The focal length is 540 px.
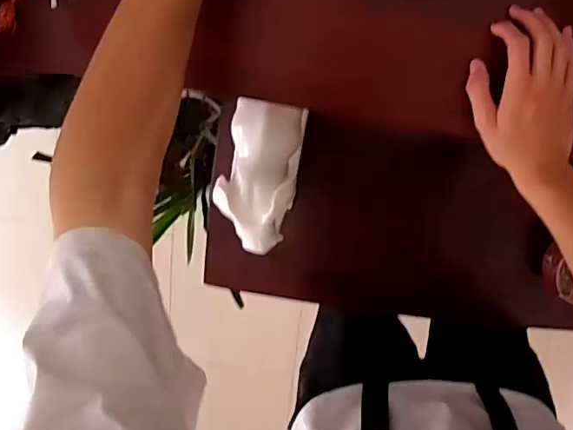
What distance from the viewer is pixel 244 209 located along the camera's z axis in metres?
0.622

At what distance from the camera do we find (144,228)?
0.339 m

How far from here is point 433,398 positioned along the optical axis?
60.1 cm

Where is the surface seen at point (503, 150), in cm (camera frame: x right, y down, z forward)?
(19.9, -6.0, 46.3)

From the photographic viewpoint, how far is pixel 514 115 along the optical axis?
449 mm

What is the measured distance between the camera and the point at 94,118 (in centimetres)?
33.6

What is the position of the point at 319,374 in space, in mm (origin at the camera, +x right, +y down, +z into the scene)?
(41, 229, 751)

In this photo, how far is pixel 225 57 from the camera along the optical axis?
611 mm

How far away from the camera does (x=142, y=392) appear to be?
0.257 metres

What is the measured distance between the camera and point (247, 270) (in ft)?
2.817

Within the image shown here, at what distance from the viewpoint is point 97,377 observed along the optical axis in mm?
245

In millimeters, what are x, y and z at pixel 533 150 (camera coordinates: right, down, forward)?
(223, -58, 446)
